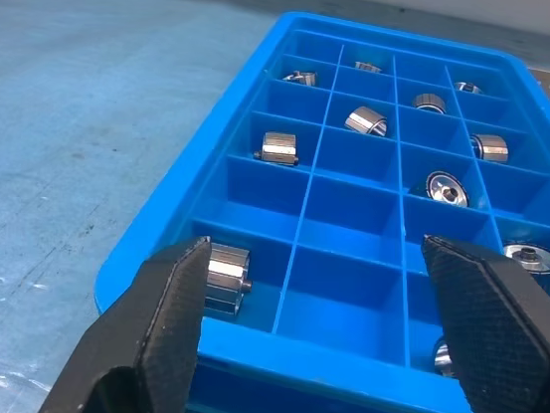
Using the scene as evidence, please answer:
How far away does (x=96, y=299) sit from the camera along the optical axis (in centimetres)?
12.7

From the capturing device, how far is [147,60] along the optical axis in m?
0.408

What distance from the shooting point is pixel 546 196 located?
25.2 cm

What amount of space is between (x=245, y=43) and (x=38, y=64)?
0.225 metres

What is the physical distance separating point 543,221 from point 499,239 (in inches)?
2.77

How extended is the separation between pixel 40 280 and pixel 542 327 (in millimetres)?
207

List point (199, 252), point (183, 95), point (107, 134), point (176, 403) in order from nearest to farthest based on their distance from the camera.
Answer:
point (176, 403) < point (199, 252) < point (107, 134) < point (183, 95)

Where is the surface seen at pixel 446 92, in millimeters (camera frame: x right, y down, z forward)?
(151, -101, 343)

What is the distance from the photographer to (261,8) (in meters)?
0.582

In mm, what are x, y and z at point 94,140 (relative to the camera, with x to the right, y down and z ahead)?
(-133, -49, 288)

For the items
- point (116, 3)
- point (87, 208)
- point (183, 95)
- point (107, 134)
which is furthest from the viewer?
point (116, 3)

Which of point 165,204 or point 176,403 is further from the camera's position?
point 165,204

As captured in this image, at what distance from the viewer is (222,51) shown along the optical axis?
0.448 meters

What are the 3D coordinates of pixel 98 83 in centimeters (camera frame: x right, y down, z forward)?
(-16.1, -11.3, 35.9)

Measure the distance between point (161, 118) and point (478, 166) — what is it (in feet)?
0.793

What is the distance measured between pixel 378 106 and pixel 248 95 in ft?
0.362

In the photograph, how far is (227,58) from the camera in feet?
1.425

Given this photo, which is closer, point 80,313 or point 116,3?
point 80,313

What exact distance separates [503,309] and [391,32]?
37.5cm

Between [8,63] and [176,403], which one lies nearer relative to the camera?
[176,403]

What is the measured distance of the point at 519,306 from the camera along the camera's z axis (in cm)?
6.6

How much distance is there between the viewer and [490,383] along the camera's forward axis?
0.236 ft

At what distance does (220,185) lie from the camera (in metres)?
0.226
